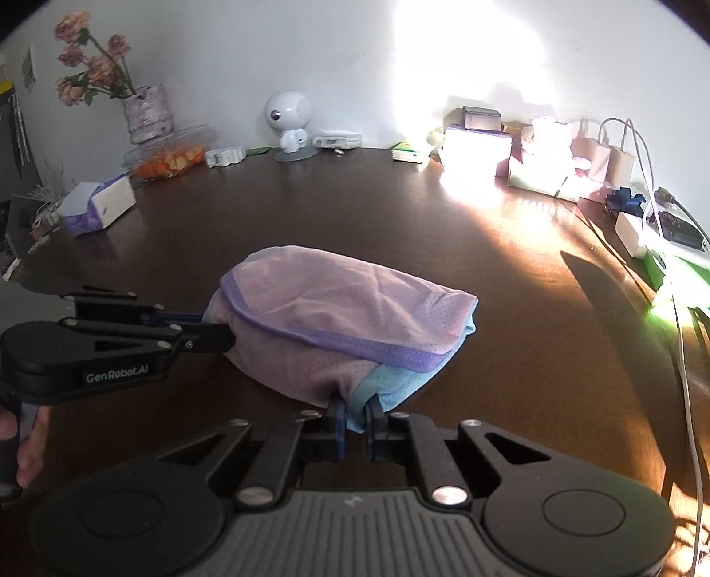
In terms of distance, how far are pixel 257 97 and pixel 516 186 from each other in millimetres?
548

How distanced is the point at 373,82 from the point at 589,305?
0.492 metres

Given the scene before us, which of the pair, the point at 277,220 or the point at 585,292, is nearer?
the point at 585,292

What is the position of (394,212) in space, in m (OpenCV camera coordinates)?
(0.044, -0.118, 0.339)

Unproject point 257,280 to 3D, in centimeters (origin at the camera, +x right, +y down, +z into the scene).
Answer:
(-5.1, -2.2, 16.9)

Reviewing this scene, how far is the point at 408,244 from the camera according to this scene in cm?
29.0

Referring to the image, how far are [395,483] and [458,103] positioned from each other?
0.533 meters

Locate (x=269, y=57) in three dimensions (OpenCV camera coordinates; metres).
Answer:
(-0.168, -0.528, 0.484)

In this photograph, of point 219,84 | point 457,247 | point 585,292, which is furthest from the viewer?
point 219,84

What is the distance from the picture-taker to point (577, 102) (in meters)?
0.323

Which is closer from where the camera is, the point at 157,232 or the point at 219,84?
the point at 157,232

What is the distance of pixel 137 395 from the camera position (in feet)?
0.632

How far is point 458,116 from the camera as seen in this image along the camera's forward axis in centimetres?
44.0

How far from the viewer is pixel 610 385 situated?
0.163 metres

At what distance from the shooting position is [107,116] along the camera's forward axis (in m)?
0.837

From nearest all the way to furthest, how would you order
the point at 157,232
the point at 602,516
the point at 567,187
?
the point at 602,516 → the point at 567,187 → the point at 157,232

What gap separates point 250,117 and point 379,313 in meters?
0.688

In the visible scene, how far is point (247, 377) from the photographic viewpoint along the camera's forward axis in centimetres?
19.9

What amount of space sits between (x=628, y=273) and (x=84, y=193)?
0.772m

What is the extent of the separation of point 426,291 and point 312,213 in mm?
241

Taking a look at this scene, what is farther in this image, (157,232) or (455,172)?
(455,172)

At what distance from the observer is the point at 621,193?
0.990 feet

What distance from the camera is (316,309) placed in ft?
0.487
